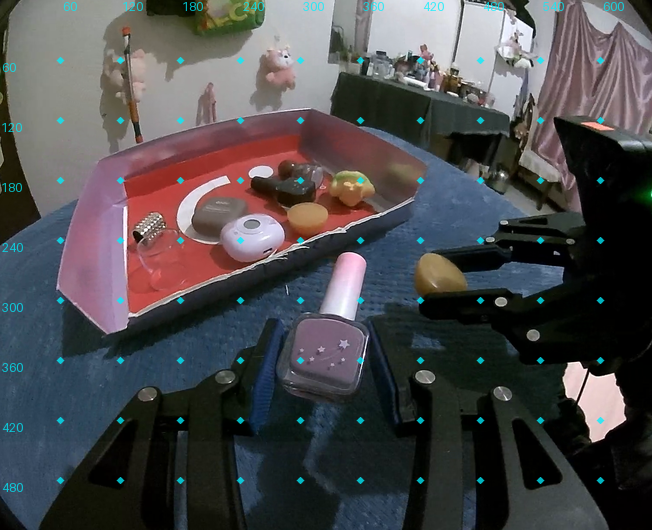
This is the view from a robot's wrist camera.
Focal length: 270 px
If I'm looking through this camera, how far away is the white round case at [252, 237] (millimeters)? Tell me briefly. 202 mm, roughly.
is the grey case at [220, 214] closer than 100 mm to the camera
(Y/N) N
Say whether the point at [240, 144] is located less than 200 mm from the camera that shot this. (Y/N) N
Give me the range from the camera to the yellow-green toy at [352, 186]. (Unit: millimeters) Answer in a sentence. It's 262 mm away.
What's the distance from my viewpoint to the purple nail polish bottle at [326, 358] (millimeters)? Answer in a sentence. The camera is 101 mm from the purple nail polish bottle at [326, 358].
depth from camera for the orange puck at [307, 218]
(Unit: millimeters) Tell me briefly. About 239 mm from the camera.
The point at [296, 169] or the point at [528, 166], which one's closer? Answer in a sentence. The point at [296, 169] is closest.
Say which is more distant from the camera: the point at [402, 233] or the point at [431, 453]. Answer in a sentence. I think the point at [402, 233].
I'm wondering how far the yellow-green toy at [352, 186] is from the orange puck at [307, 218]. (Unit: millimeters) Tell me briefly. Approximately 62 mm.
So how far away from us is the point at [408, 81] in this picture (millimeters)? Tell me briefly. Looks like 1263 mm.
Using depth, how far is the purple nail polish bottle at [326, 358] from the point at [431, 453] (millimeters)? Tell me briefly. roughly 59 mm
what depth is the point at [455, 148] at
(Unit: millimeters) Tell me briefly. 1915 mm or so.
